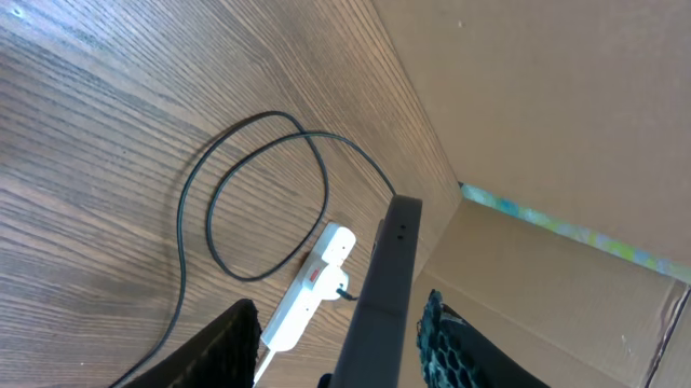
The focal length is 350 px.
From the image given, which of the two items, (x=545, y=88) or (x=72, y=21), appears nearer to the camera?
(x=72, y=21)

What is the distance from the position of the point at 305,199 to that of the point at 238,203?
10.4cm

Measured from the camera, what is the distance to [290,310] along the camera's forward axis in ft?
1.676

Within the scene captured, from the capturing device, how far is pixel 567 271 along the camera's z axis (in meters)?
0.717

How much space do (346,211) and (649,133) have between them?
398mm

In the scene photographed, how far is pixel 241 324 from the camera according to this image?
8.0 centimetres

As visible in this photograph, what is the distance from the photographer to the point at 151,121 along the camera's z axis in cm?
31.2

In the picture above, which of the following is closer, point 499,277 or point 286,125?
point 286,125

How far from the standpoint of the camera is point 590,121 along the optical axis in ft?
1.417

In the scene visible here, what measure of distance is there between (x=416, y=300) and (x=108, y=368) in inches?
25.20

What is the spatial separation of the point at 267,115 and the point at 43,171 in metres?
0.205

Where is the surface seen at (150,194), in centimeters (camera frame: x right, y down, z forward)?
(-18.7, 0.0, 33.3)

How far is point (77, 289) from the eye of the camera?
315 mm

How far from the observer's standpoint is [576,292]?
0.694m

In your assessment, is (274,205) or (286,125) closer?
(286,125)

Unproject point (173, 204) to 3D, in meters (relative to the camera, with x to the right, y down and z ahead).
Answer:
(-0.175, 0.010, 0.352)

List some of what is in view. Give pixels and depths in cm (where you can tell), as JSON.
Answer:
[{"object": "white cord", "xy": [262, 370]}, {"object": "charger cable", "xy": [259, 184]}, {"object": "phone", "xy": [380, 281], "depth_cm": 10.2}, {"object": "cardboard wall", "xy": [540, 119], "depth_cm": 48.2}, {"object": "socket", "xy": [308, 291], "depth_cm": 51.8}]

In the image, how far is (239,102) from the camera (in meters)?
0.368
